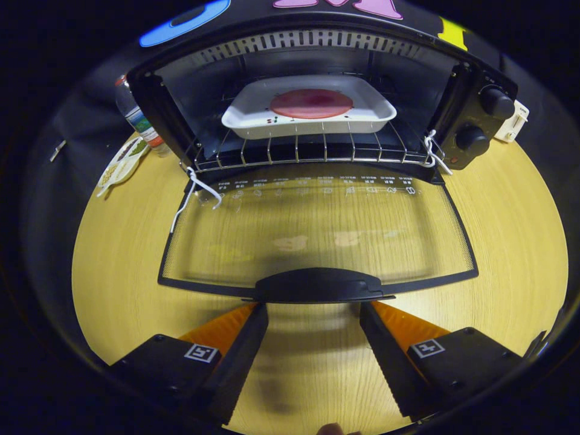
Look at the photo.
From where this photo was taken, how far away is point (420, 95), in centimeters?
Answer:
14
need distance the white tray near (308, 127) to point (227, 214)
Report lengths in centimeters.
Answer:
13
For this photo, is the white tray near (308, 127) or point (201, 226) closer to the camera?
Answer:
white tray near (308, 127)
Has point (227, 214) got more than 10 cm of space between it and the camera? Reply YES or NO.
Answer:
YES
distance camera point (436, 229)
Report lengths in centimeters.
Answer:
16
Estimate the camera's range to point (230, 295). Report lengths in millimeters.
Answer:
164
